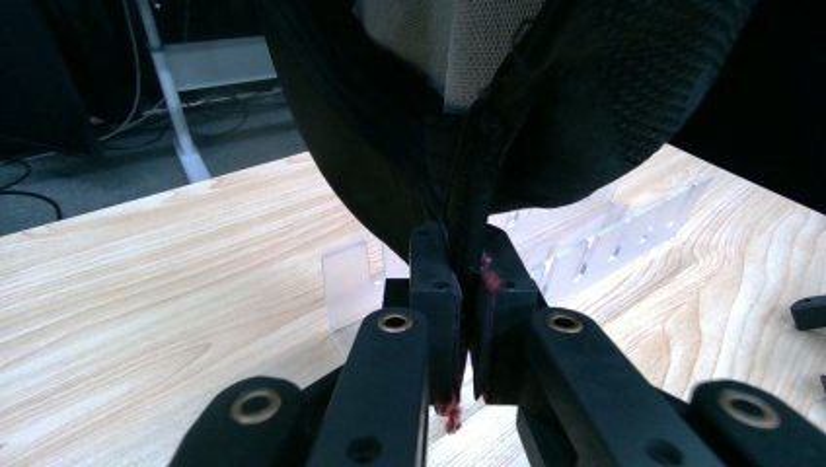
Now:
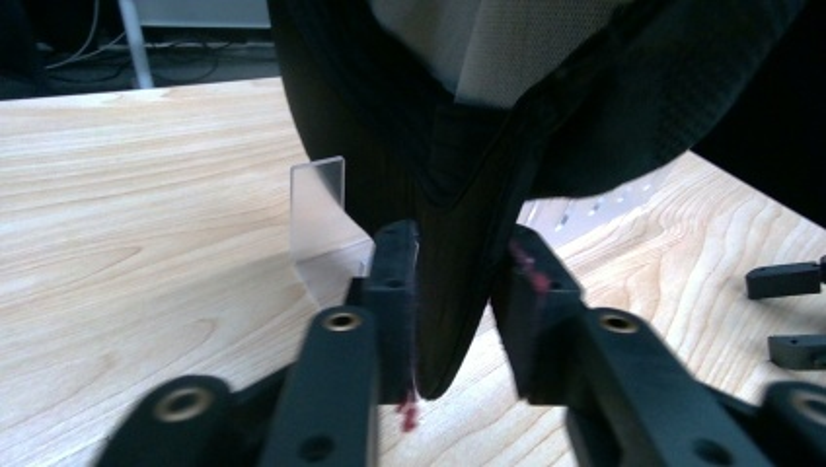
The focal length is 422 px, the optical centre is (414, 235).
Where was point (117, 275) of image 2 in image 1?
[194, 373]
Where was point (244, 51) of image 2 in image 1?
[271, 98]
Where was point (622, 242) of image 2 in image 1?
[656, 281]
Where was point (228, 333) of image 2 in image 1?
hidden
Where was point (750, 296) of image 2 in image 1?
[799, 327]
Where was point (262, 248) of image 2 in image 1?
[314, 331]
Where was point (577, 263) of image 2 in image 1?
[612, 311]
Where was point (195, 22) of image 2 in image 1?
[225, 80]
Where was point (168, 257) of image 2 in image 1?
[234, 351]
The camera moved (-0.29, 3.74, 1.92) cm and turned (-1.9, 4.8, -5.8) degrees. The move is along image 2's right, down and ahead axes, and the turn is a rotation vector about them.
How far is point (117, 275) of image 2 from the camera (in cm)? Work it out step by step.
Match in image 1: (194, 373)
Lens distortion: small
Corrected for the turn = (194, 373) rotated by (1.9, -4.8, 5.8) degrees = (136, 339)
Parallax in y = 339 - 275 = 64 px
Pixels from centre = 339 - 235 = 104 px
Depth = (focal length · move down - pixels from centre · move ahead) / parallax = (422 · 3.74 - 104 · 1.92) / 64 = (1578.28 - 199.68) / 64 = 1378.6 / 64 = 21.5 cm
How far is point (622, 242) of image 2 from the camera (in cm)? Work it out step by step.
Match in image 1: (656, 281)
Lens distortion: small
Corrected for the turn = (656, 281) rotated by (1.9, -4.8, 5.8) degrees = (605, 287)
Parallax in y = 287 - 242 = 45 px
Pixels from centre = 287 - 235 = 52 px
Depth = (focal length · move down - pixels from centre · move ahead) / parallax = (422 · 3.74 - 52 · 1.92) / 45 = (1578.28 - 99.84) / 45 = 1478.44 / 45 = 32.9 cm
